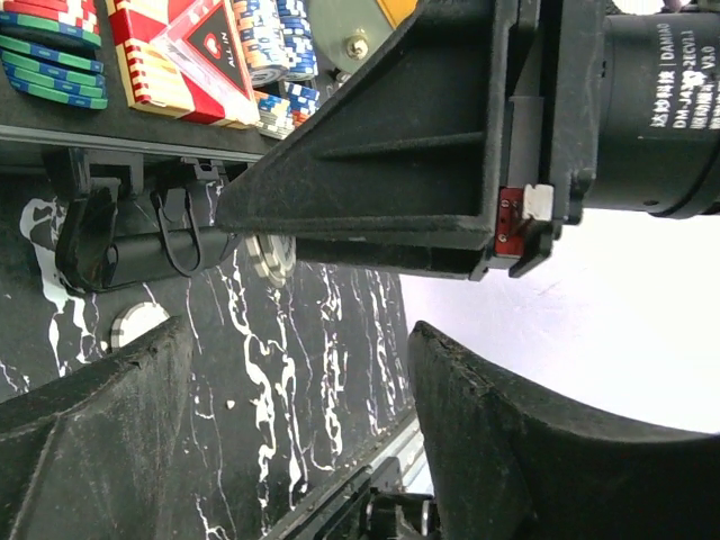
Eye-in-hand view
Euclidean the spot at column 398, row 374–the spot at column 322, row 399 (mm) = 218
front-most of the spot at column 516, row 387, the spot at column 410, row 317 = spot at column 516, row 387
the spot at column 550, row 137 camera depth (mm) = 126
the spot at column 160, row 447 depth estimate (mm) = 116
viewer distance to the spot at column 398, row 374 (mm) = 626
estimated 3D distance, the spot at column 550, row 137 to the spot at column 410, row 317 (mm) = 598
